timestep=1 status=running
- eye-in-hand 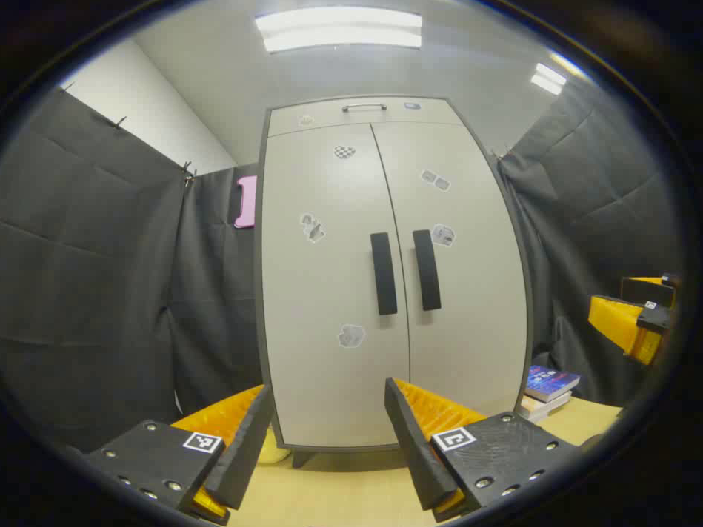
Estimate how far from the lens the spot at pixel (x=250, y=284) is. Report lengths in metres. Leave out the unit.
0.965

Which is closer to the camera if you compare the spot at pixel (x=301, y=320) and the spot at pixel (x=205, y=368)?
spot at pixel (x=301, y=320)

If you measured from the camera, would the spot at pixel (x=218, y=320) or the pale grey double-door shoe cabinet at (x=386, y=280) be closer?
pale grey double-door shoe cabinet at (x=386, y=280)

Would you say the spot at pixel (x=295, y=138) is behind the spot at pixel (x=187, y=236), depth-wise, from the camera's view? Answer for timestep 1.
no

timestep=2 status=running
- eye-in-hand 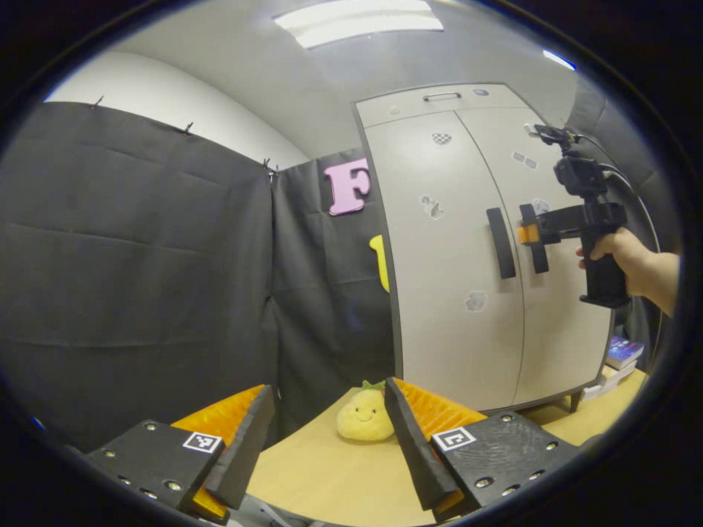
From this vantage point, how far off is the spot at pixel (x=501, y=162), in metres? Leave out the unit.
0.411

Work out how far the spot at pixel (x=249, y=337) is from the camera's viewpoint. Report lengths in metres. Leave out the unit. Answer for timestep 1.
0.912

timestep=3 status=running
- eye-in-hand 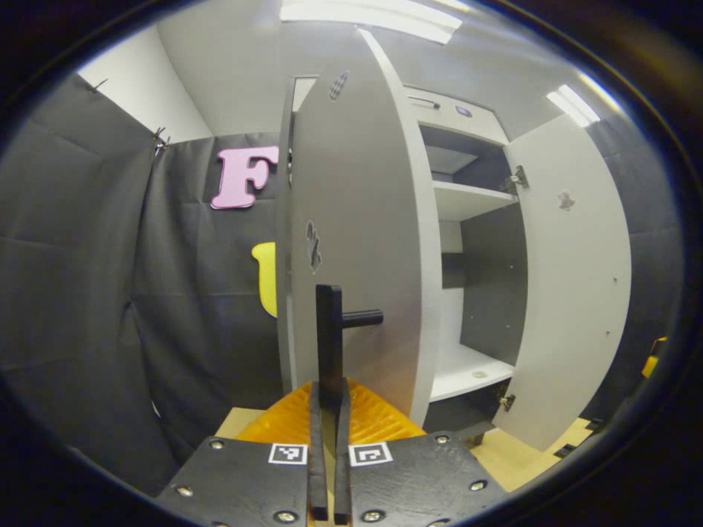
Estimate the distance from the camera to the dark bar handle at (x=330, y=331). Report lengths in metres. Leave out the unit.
0.101

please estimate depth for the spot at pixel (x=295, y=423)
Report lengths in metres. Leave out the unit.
0.077

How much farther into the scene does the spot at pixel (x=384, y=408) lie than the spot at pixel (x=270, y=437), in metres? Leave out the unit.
0.026

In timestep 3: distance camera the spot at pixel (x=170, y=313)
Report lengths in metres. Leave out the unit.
0.310

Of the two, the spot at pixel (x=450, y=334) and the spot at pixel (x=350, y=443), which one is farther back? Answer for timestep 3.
spot at pixel (x=450, y=334)

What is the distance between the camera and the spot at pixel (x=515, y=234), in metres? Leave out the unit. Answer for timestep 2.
0.390

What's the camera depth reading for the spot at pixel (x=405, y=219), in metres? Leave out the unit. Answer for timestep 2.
0.484

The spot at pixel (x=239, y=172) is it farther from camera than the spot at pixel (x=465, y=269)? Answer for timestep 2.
yes

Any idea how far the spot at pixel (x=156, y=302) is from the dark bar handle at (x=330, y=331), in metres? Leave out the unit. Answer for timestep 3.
0.384

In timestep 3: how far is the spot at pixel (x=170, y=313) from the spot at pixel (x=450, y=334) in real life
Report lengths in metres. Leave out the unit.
0.456

